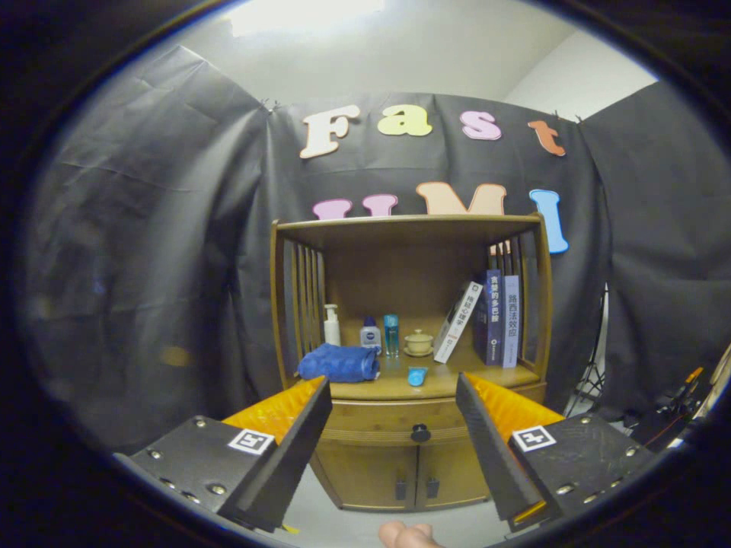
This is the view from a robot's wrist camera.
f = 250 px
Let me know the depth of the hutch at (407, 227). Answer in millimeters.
496 millimeters

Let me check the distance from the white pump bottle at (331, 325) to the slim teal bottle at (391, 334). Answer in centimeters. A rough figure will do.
17 centimeters

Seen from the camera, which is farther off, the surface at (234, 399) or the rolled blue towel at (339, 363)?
the surface at (234, 399)

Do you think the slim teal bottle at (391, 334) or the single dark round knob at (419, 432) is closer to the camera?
the single dark round knob

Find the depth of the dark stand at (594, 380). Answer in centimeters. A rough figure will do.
80 centimeters

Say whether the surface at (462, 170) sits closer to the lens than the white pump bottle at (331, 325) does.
no

